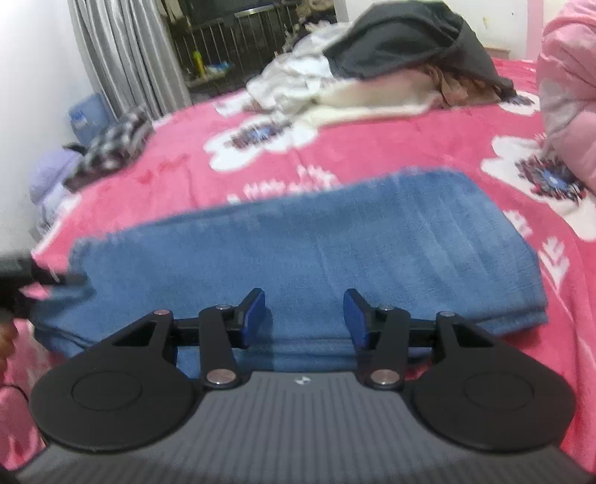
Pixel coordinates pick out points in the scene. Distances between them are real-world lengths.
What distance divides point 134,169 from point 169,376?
61.1 cm

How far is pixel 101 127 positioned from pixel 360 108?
1.662 metres

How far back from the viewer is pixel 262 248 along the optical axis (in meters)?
0.221

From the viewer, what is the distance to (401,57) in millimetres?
401

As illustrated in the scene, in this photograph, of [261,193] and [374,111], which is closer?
[261,193]

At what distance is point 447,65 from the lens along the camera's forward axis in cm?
41.1

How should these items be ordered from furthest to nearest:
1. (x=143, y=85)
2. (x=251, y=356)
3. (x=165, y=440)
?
(x=143, y=85) > (x=251, y=356) > (x=165, y=440)

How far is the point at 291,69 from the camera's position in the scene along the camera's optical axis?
555mm

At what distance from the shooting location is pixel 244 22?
2469 mm

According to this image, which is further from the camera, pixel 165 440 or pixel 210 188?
pixel 210 188

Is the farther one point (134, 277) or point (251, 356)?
point (134, 277)

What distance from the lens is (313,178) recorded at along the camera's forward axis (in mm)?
327

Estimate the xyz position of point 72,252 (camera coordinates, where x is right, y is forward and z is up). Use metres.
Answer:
(-0.268, 0.244, -0.023)

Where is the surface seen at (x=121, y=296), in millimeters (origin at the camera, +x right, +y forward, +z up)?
(-161, 207, -56)

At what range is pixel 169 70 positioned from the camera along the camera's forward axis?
1.363m

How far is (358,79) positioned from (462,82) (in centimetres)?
23.8

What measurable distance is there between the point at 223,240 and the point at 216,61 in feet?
10.882

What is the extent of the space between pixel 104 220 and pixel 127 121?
357mm

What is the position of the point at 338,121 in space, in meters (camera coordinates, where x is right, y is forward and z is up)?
(0.059, 0.440, 0.187)

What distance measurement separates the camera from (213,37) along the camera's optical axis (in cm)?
251.0

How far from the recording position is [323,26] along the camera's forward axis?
1639 mm

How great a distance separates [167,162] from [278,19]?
9.944 feet

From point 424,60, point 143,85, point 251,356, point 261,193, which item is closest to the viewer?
point 251,356
